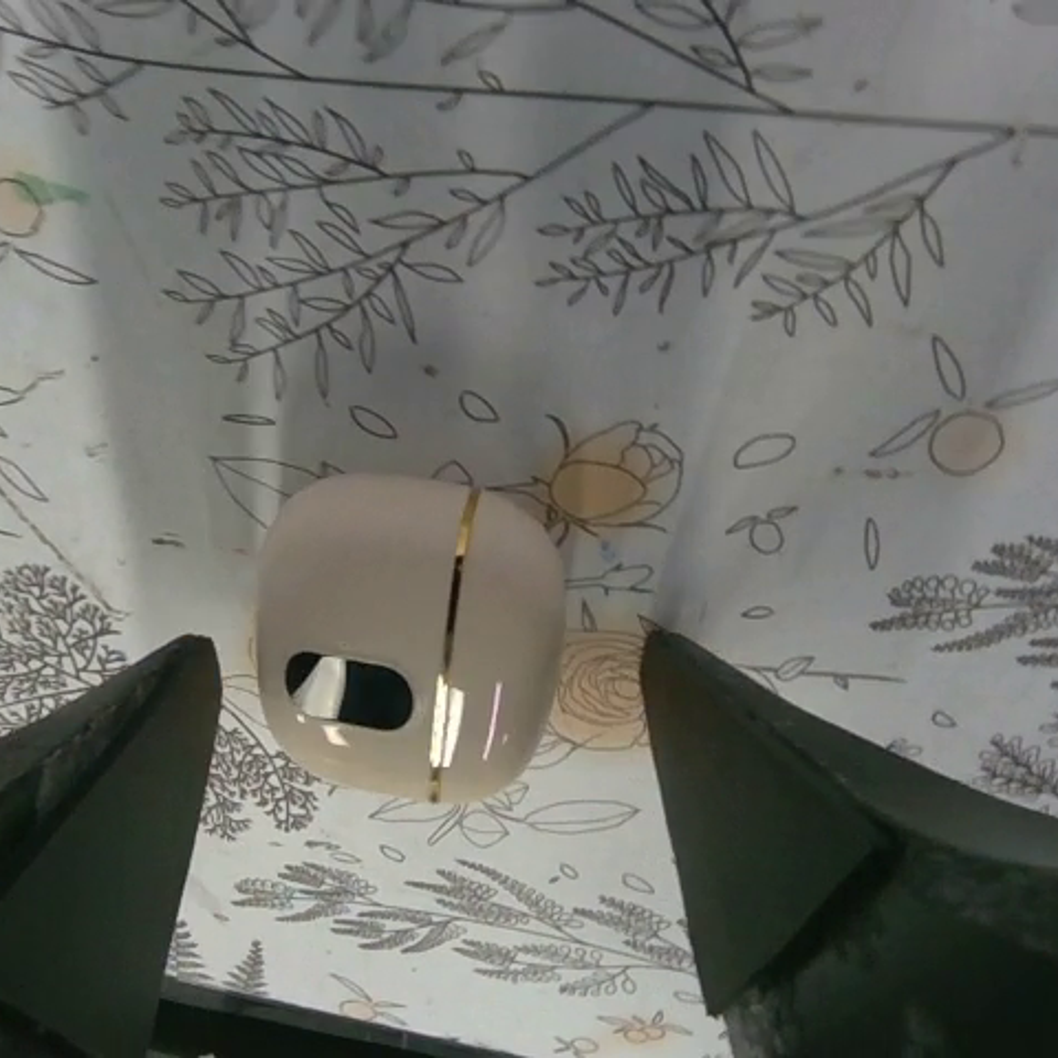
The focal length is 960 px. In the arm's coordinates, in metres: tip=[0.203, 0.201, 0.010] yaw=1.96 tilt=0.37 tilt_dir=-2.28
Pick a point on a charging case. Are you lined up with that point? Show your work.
Charging case: pixel (408, 567)
Going straight down, the gripper lands at: (429, 656)
Gap right in the picture ≈ 0.000 m
Gap up in the picture ≈ 0.025 m
Picture right, in the arm's axes = (cos(yaw), sin(yaw)) = (cos(1.96), sin(1.96)) = (-0.379, 0.925)
Picture up, in the arm's axes = (-sin(yaw), cos(yaw)) = (-0.925, -0.379)
Move = gap right × picture right + gap up × picture up = 0.000 × (-0.379, 0.925) + 0.025 × (-0.925, -0.379) = (-0.023, -0.009) m
New position = tip + move = (0.203, 0.201) + (-0.023, -0.009) = (0.180, 0.192) m
Distance to move = √((-0.023)² + (-0.009)²) = 0.025 m
Lined up (within 0.02 m)? 0.025 ≥ 0.02, so no
